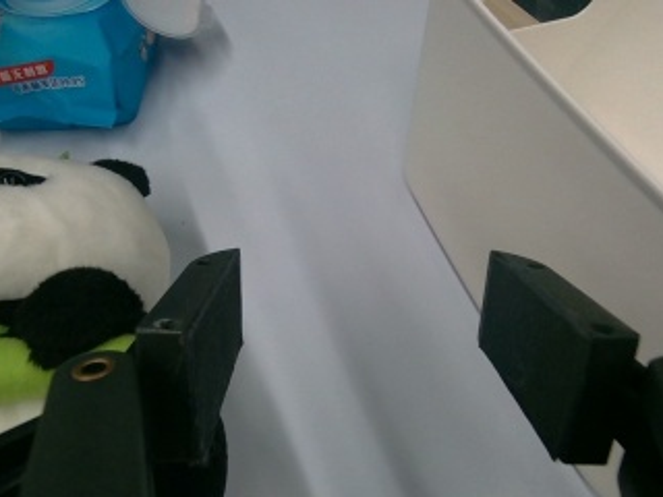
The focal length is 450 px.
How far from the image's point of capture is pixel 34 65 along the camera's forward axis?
295 millimetres

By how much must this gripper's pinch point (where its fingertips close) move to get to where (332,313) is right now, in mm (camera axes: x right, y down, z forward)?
(-5, 32, 151)

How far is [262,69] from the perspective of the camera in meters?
0.387

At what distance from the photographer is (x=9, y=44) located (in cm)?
29.3

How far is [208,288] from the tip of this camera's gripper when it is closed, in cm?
4.2

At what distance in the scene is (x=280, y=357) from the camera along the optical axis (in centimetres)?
24.8

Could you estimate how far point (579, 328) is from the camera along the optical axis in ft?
0.230

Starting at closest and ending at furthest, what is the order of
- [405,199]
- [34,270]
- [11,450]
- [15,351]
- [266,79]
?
[11,450] → [15,351] → [34,270] → [405,199] → [266,79]

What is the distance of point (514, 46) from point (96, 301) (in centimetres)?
16.9

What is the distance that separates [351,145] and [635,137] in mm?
202

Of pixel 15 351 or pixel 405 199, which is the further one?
pixel 405 199

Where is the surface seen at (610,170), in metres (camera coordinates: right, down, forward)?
(0.084, -0.024, 0.138)

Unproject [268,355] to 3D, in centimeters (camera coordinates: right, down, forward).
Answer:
(-3.5, 5.9, 24.9)

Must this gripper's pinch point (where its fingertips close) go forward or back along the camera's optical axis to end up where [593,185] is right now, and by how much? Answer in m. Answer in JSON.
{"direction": "forward", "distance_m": 0.033}

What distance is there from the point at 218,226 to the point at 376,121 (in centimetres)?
15.0

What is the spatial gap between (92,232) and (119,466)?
6.16 inches

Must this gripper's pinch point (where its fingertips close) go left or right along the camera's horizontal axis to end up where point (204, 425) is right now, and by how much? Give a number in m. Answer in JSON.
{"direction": "left", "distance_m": 0.027}

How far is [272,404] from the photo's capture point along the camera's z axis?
0.233m

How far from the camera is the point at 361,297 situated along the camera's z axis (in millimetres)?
269

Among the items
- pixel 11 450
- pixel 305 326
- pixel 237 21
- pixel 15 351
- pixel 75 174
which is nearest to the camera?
pixel 11 450

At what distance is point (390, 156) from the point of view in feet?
1.090

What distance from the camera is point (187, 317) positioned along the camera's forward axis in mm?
71

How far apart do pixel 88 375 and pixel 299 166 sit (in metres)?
0.273

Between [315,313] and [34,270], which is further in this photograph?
[315,313]

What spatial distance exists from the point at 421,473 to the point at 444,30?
20.9cm

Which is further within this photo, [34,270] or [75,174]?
[75,174]

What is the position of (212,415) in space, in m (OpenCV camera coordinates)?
(-0.021, 0.029, 0.077)
